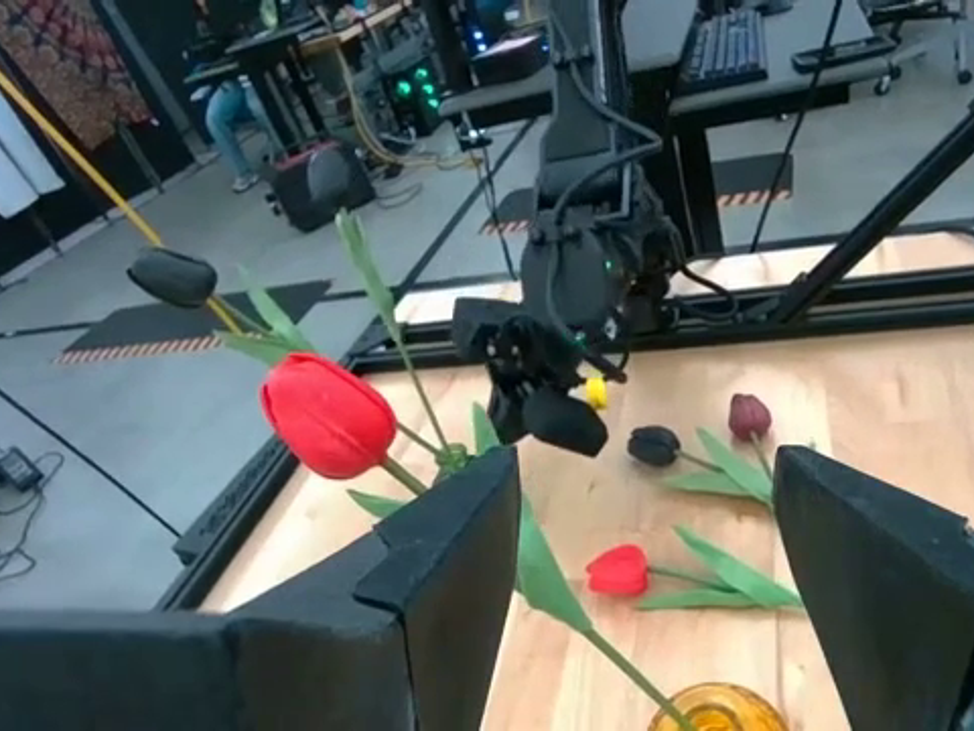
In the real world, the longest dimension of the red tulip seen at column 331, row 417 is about 46mm.
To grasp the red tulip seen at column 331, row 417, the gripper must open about 32mm.
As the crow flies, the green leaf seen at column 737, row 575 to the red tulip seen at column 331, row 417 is 324mm.
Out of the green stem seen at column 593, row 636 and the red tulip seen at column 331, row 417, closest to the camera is the red tulip.
